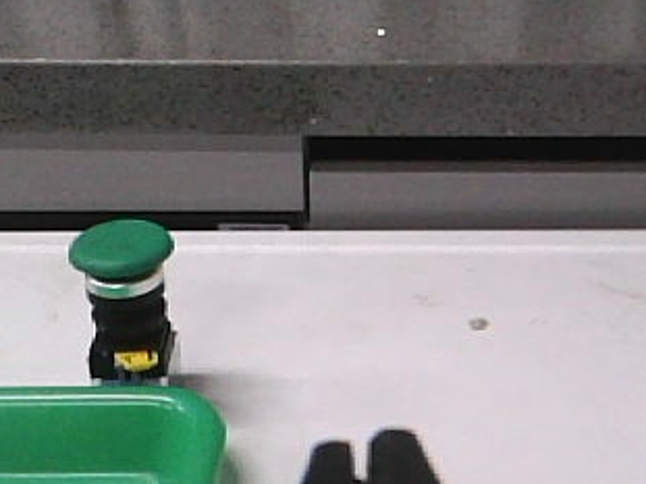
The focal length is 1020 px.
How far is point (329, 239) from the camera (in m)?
0.551
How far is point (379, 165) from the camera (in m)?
0.550
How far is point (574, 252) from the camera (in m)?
0.536
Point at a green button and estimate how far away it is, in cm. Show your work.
Pixel: (123, 248)
Edge pixels: (69, 250), (171, 250)
Size in the image = 171 - 69 = 102 px
True size: about 3.7 cm
Depth = focal length * true size / size in the image = 1020 * 3.7 / 102 = 37.0 cm
